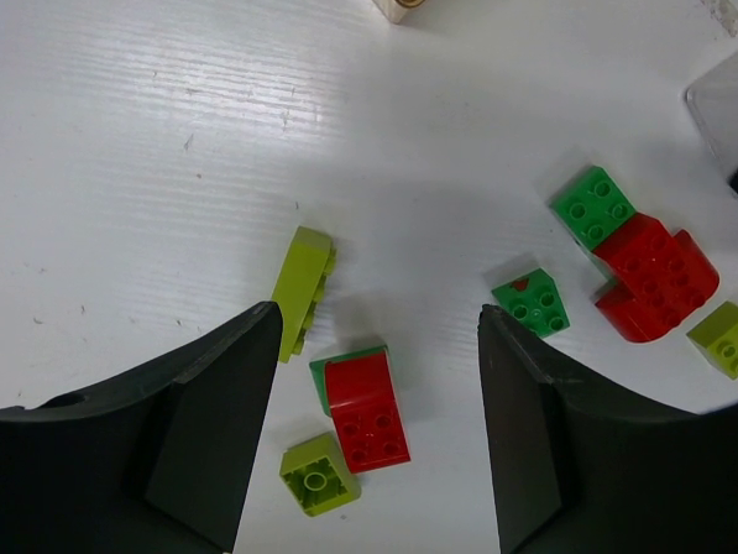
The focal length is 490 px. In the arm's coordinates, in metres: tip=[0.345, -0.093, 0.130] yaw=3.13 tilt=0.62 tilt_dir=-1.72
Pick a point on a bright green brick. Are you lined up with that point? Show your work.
Bright green brick: at (592, 207)
Where the gripper would land if lowered straight down: (359, 234)
Gap right in the image ~ 0.120 m
Gap up in the image ~ 0.016 m
Image right, in the arm's axes = (cos(yaw), sin(yaw)) = (cos(3.13), sin(3.13)) = (-1.000, 0.012)
Image up, in the arm's axes = (-sin(yaw), cos(yaw)) = (-0.012, -1.000)
Move = gap right * image right + gap up * image up = 0.120 * (-1.000, 0.012) + 0.016 * (-0.012, -1.000) = (-0.120, -0.015) m
Goal = tip + move = (0.345, -0.093) + (-0.120, -0.015) = (0.225, -0.108) m
Distance to move = sqrt((-0.120)**2 + (-0.015)**2) = 0.121 m
Lined up (within 0.02 m)? 0.121 >= 0.02, so no
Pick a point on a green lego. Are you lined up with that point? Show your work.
Green lego: at (732, 340)
Where the gripper would land if lowered straight down: (359, 234)
Gap right in the image ~ 0.216 m
Gap up in the image ~ -0.063 m
Image right, in the arm's axes = (cos(yaw), sin(yaw)) = (cos(3.13), sin(3.13)) = (-1.000, 0.012)
Image up, in the arm's axes = (-sin(yaw), cos(yaw)) = (-0.012, -1.000)
Move = gap right * image right + gap up * image up = 0.216 * (-1.000, 0.012) + (-0.063) * (-0.012, -1.000) = (-0.215, 0.066) m
Goal = tip + move = (0.345, -0.093) + (-0.215, 0.066) = (0.130, -0.027) m
Distance to move = sqrt((-0.215)**2 + 0.066**2) = 0.225 m
Lined up (within 0.02 m)? 0.225 >= 0.02, so no
